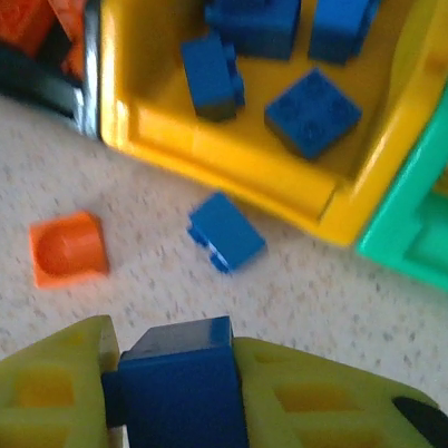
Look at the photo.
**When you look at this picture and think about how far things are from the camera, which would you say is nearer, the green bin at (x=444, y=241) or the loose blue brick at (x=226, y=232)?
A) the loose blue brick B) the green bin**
B) the green bin

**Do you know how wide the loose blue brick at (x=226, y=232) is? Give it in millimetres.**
21 millimetres

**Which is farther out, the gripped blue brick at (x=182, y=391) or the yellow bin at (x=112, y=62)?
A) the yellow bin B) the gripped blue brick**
A) the yellow bin

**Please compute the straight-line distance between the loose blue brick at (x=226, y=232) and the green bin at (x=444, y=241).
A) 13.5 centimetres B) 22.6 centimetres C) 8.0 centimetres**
C) 8.0 centimetres

